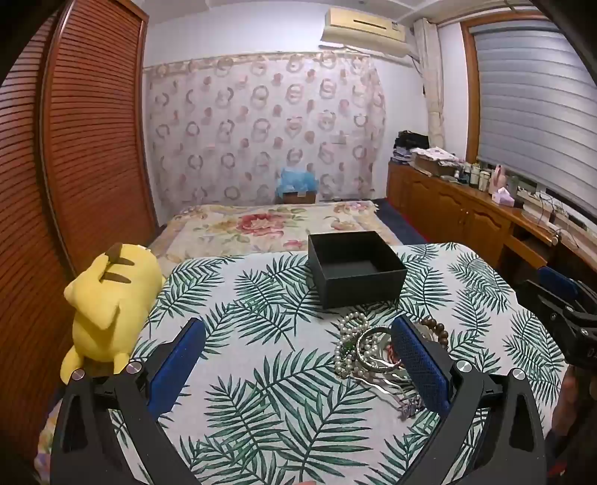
In the comparison between pixel (142, 335) and pixel (234, 247), the closer to the camera is pixel (142, 335).
Weighing pixel (439, 290) against pixel (368, 87) for camera distance, the nearer is pixel (439, 290).
Pixel (306, 236) lies at roughly 1173mm from the camera.
Pixel (304, 272) is at a depth of 401mm.
The range from the camera to pixel (176, 91) is 1500mm.
As the crow flies, pixel (368, 87) to pixel (304, 272) is 2223mm.
